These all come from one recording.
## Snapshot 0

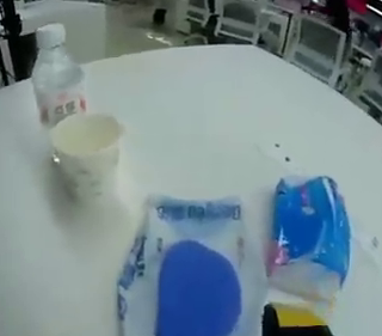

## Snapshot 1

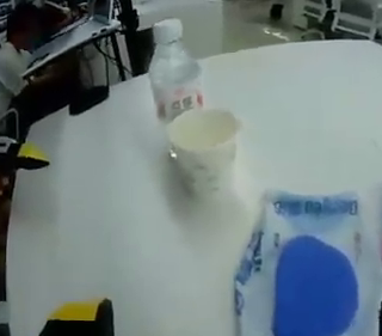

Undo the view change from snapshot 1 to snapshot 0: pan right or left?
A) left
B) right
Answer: A
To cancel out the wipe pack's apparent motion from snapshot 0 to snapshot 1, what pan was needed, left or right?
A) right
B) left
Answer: A
